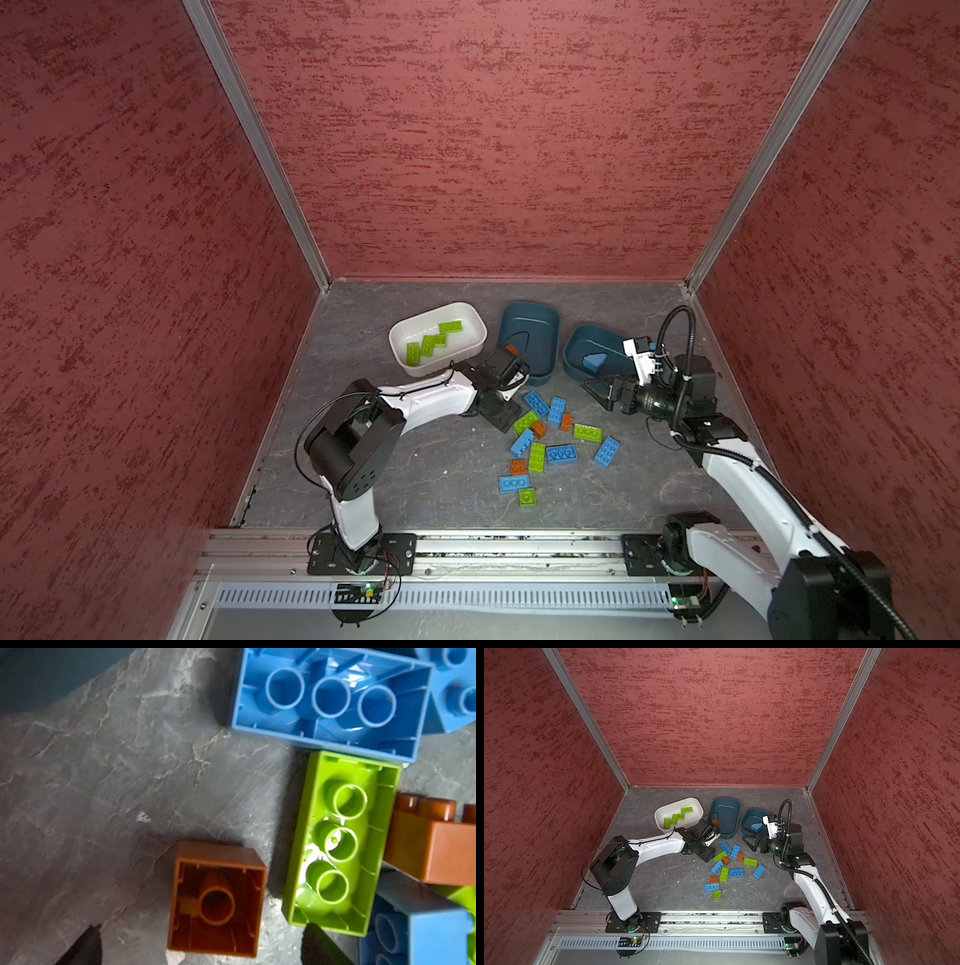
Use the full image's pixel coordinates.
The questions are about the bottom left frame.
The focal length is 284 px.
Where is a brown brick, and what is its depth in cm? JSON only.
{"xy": [217, 900], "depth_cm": 10.6}
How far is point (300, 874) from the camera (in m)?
0.114
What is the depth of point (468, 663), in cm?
9.8
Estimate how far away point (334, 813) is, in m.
0.110
